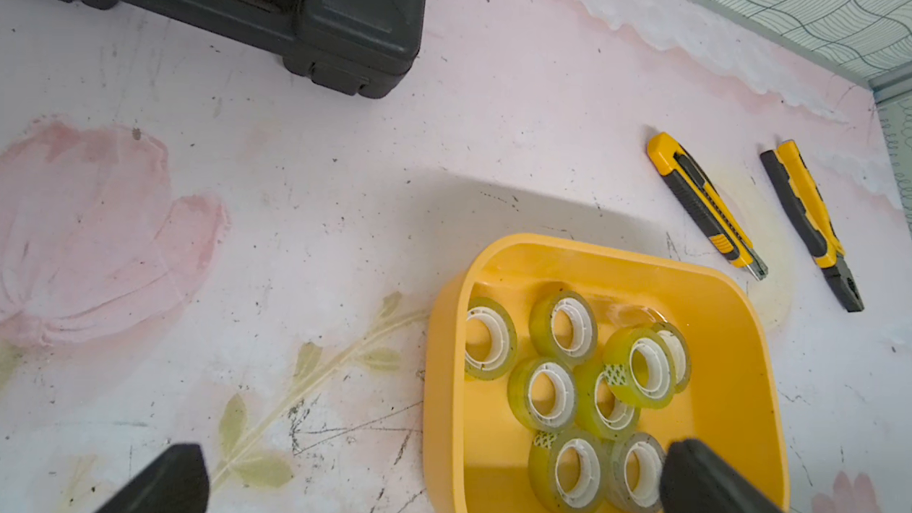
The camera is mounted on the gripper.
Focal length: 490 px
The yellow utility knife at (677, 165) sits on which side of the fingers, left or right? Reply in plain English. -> Right, as far as I can tell.
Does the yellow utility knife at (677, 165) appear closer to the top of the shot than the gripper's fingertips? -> Yes.
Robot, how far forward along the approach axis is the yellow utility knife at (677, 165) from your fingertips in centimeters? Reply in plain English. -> Close to 32.6 centimeters.
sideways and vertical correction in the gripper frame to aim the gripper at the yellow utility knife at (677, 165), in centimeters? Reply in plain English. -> The gripper should go 21.1 centimeters right and 8.1 centimeters down.
